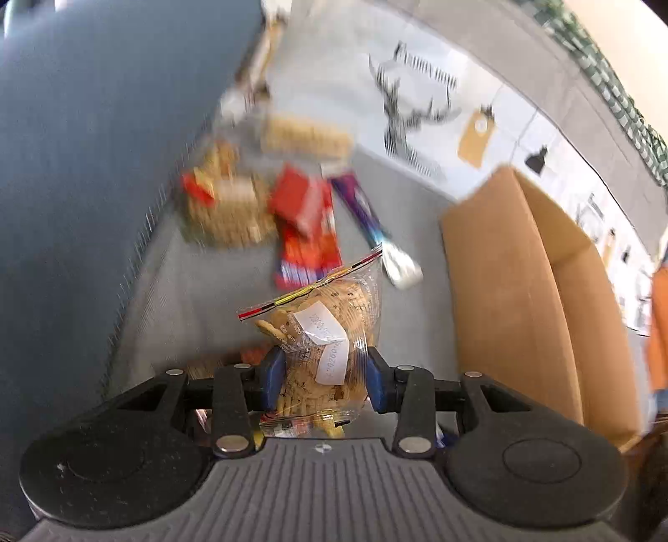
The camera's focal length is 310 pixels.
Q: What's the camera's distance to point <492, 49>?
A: 0.392 m
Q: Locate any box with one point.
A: <514, 283>
